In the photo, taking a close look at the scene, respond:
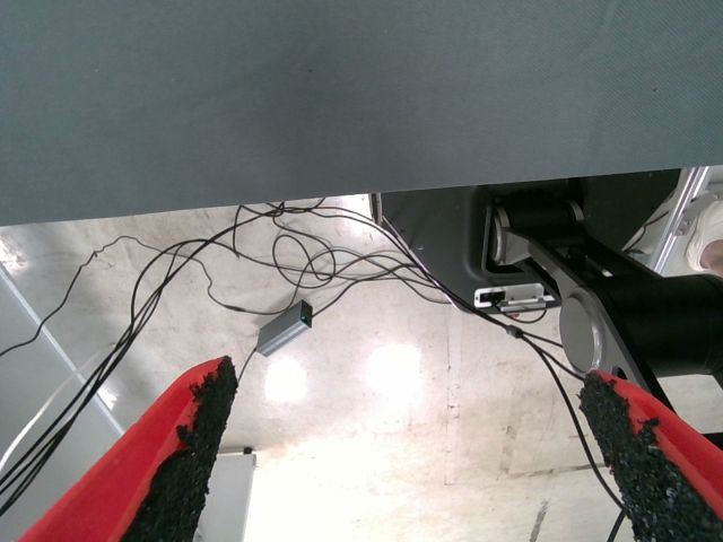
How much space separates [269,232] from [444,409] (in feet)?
3.726

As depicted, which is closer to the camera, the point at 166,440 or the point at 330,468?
the point at 166,440

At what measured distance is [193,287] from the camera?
1407 millimetres

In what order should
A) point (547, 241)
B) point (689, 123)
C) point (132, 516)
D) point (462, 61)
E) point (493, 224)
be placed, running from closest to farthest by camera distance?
point (132, 516), point (462, 61), point (689, 123), point (547, 241), point (493, 224)

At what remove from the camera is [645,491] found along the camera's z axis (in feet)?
0.248

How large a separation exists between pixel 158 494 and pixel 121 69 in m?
0.182

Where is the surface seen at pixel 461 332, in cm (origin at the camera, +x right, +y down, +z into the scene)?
(33.8, 20.9, 160.9)

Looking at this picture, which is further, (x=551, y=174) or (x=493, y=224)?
(x=493, y=224)

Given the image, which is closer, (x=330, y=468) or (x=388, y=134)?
(x=388, y=134)

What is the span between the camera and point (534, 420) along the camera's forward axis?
2.021m

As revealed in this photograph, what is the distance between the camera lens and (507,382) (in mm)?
1821

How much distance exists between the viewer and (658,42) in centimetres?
19.0

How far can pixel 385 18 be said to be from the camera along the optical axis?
17.8 centimetres

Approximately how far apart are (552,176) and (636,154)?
0.043m

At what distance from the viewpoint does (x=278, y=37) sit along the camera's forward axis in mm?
179

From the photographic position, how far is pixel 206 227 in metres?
1.262

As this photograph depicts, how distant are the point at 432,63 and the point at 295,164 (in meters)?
0.077

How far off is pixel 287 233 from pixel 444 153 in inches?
43.73

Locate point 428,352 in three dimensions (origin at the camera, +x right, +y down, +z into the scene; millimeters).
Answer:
(226, 295, 1673)

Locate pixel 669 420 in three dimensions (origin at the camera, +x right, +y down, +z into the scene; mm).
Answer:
(53, 26, 77)

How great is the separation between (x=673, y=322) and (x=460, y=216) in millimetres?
486

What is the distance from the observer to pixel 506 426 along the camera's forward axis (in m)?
2.035

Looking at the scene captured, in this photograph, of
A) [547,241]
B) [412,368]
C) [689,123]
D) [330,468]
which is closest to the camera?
[689,123]
